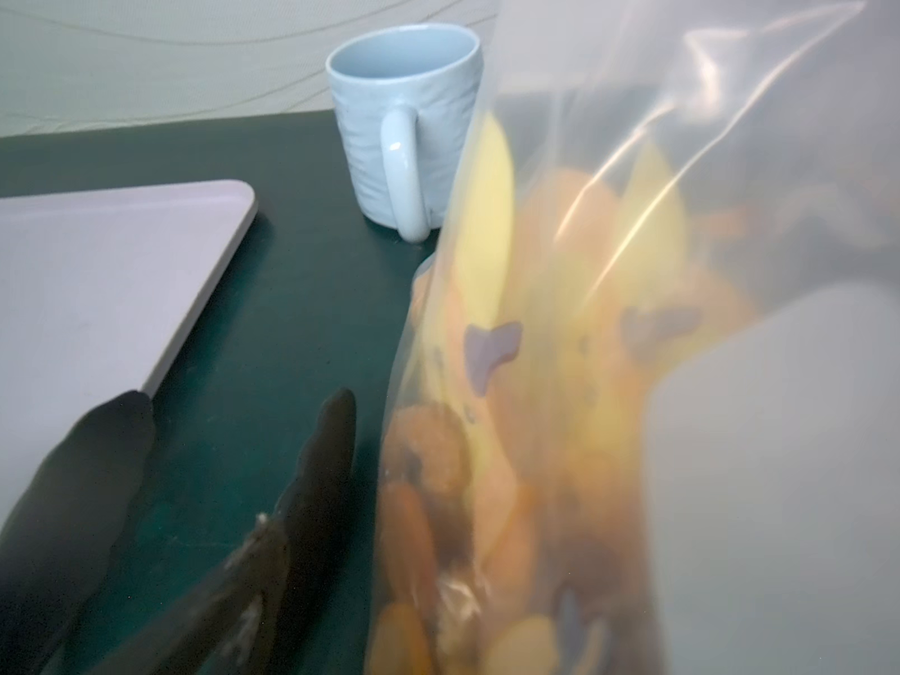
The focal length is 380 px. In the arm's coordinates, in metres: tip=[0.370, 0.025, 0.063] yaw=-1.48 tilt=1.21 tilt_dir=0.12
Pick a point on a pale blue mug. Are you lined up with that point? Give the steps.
Pale blue mug: pixel (403, 130)
Spot straight below the gripper: (483, 589)
Offset right in the image ≈ -0.037 m
Offset up in the image ≈ 0.182 m
Image right, in the arm's axes = (cos(yaw), sin(yaw)) = (cos(-1.48), sin(-1.48)) = (0.091, -0.996)
Image up, in the arm's axes = (-sin(yaw), cos(yaw)) = (0.996, 0.091)
Move = offset right × image right + offset up × image up = -0.037 × (0.091, -0.996) + 0.182 × (0.996, 0.091) = (0.178, 0.053) m
New position = tip + move = (0.370, 0.025) + (0.178, 0.053) = (0.548, 0.078) m
Distance to move = √(0.178² + 0.053²) = 0.186 m
Lined up (within 0.02 m)? 0.186 ≥ 0.02, so no
